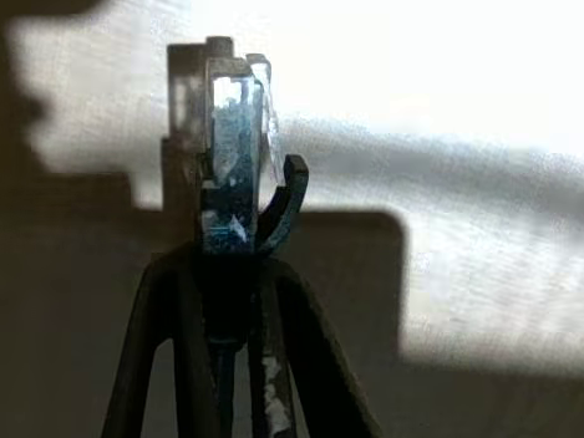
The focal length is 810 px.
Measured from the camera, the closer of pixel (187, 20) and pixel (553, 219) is pixel (187, 20).
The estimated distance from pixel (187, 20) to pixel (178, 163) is 0.022m.
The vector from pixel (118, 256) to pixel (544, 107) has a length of 0.071m.
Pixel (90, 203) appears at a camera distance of 0.131m.
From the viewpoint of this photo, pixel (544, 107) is 0.139m away.
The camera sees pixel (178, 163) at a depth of 0.132m.
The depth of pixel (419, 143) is 0.137m.
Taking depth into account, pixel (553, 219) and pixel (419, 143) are 0.027m apart.
